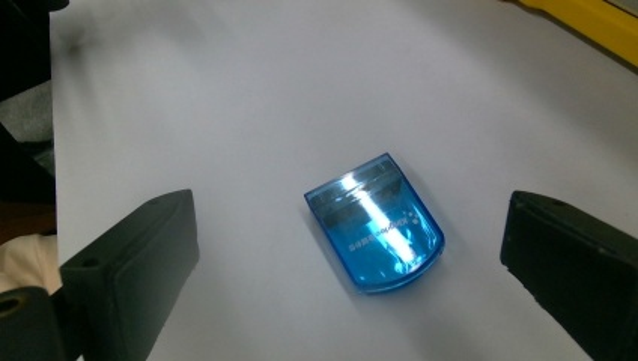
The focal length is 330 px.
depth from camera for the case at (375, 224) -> 15.5 cm
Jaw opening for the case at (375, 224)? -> 4.9 cm
